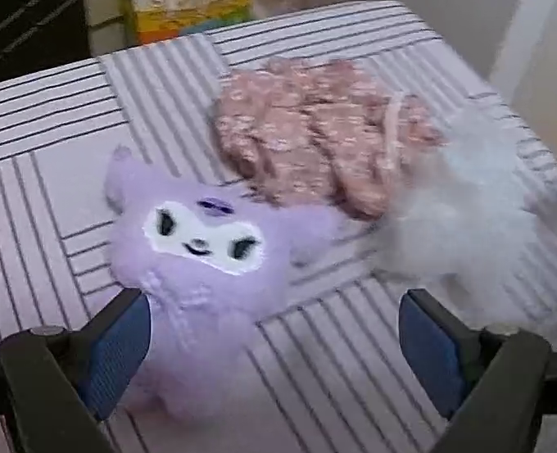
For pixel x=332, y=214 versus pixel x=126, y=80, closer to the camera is pixel x=332, y=214.
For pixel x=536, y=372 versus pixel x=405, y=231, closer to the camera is pixel x=536, y=372.
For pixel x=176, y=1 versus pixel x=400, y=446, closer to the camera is pixel x=400, y=446.
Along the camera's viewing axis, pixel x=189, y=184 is 255 mm out.
